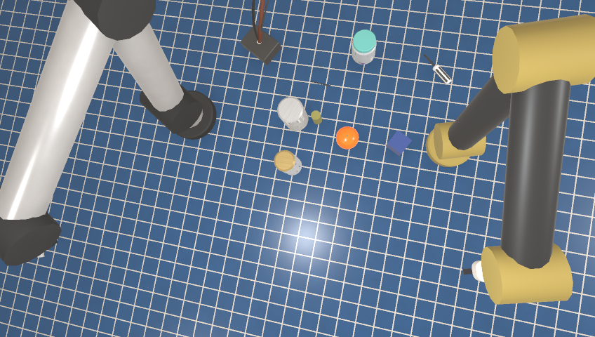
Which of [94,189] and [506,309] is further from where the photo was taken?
[94,189]

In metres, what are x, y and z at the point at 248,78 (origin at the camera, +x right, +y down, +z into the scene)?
(-0.143, -0.261, 1.114)

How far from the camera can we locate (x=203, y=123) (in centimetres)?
108.4

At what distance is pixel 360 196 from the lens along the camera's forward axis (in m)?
1.04

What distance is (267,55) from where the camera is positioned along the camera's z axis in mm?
1068

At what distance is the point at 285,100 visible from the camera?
38.04 inches

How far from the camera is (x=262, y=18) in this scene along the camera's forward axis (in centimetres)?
99.6

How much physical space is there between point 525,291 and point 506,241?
7.3cm

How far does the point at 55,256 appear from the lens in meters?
1.15

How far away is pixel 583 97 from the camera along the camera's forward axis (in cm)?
98.3

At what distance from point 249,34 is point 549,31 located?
785 millimetres

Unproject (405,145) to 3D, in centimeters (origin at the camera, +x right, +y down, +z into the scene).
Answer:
(27.7, -5.9, 99.1)

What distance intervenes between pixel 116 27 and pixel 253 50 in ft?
1.68

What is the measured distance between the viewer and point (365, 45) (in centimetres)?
97.8

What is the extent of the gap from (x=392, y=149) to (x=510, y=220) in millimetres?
485

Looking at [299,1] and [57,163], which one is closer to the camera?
[57,163]

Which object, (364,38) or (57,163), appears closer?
(57,163)
